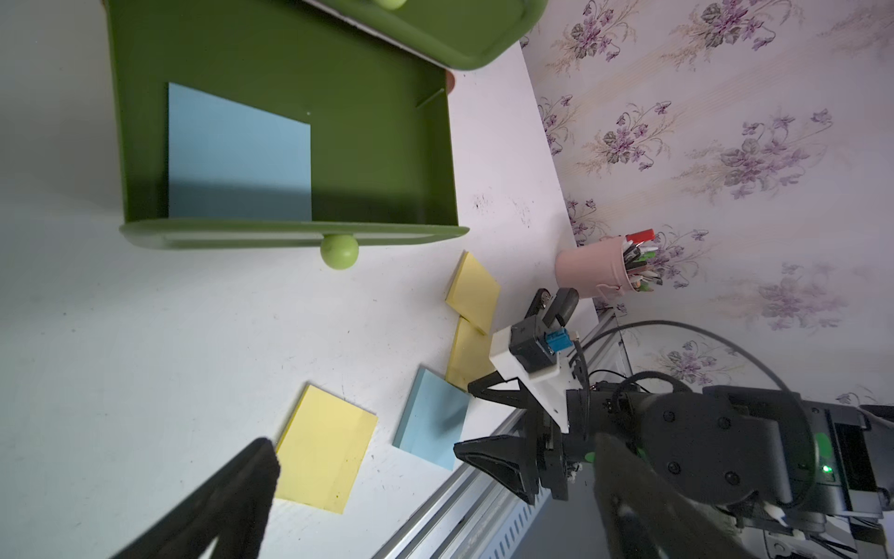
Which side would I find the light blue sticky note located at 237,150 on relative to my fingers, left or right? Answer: left
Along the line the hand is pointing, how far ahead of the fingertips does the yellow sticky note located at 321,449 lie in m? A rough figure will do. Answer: approximately 0.11 meters
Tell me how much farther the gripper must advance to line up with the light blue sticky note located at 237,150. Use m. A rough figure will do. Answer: approximately 0.14 meters
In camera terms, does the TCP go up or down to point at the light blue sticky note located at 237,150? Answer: up
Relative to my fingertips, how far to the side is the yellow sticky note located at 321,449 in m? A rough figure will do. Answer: left 0.10 meters
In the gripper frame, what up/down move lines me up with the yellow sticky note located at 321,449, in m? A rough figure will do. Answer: down 0.16 meters
